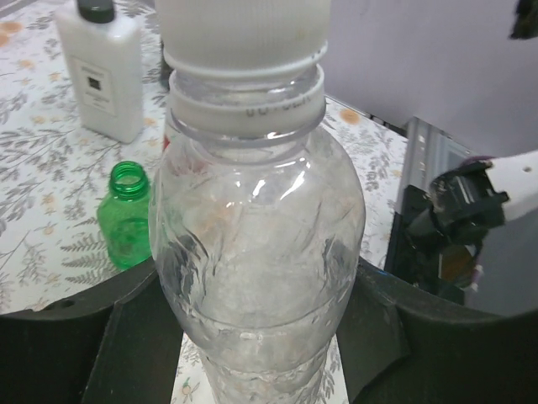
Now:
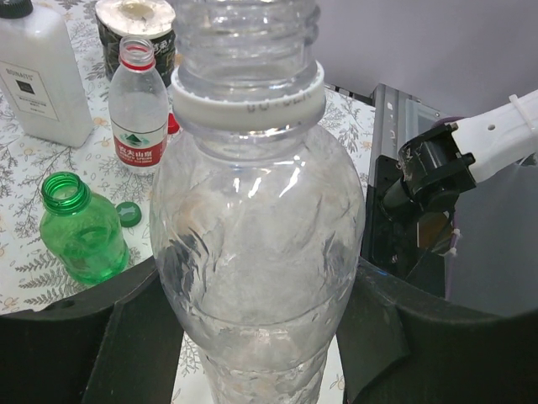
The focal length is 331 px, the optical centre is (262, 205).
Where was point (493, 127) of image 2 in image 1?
[528, 169]
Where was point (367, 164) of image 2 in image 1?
[396, 192]
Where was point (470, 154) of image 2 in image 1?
[504, 193]
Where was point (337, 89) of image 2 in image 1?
[372, 117]
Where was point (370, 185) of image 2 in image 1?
[397, 212]
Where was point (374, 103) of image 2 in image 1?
[406, 135]
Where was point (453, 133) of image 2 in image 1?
[487, 171]
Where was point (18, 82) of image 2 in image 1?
[89, 78]
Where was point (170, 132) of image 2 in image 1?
hidden
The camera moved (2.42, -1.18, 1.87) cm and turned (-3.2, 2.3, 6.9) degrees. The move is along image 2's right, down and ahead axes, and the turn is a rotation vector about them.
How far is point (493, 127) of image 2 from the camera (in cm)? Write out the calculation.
Match in image 1: (528, 169)
Lens distortion: small
Without the rotation = (528, 169) rotated by (3.2, -2.3, -6.9) degrees = (502, 121)
Disparity in x = 502 - 493 = 9 px, too small to triangulate
Depth: about 35.0 cm
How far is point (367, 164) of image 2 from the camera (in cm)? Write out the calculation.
Match in image 1: (396, 192)
Lens distortion: small
Without the rotation = (396, 192) rotated by (3.2, -2.3, -6.9) degrees = (378, 159)
Disparity in x = 378 - 367 = 11 px
Pixels from centre = 378 - 262 = 116 px
Depth = (focal length * move right - pixels from centre * move ahead) / disparity = (331 * 2.42 - 116 * 1.87) / 11 = (801.02 - 216.92) / 11 = 584.1 / 11 = 53.1 cm
